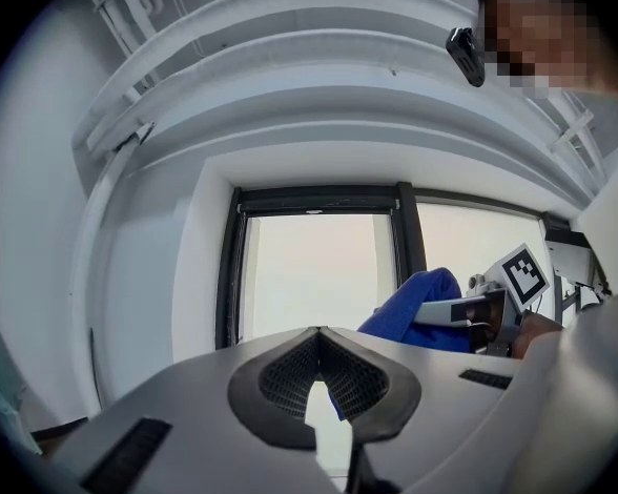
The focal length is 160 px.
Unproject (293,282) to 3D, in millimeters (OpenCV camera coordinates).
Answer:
(-78, 179, 792)

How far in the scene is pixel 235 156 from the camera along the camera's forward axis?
60.7cm

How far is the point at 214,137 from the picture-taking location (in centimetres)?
64.4

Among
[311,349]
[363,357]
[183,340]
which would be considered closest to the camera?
[363,357]

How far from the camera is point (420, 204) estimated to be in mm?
772

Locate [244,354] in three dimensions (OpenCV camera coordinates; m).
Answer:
(-0.031, 0.050, 0.063)

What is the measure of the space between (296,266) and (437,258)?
754 mm

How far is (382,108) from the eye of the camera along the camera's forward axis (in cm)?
50.5

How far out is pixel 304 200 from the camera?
77.9cm

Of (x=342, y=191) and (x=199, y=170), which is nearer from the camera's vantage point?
(x=199, y=170)

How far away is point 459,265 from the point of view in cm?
66.8

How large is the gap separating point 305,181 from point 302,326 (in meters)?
0.74

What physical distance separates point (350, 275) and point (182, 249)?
73.6cm

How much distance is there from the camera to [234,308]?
71.5 cm

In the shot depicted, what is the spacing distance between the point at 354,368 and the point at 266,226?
0.88 metres

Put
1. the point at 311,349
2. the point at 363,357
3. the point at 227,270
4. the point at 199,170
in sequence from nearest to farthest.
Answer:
the point at 363,357 < the point at 311,349 < the point at 199,170 < the point at 227,270

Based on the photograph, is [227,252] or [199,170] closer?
[199,170]

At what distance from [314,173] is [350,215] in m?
0.29

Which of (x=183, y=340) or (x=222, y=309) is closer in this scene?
(x=183, y=340)

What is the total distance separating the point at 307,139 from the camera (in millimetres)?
546

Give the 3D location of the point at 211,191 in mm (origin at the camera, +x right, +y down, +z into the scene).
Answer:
(-451, -255, 656)

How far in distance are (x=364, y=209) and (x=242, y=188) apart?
0.69m

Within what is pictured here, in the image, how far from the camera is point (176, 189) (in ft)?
1.90
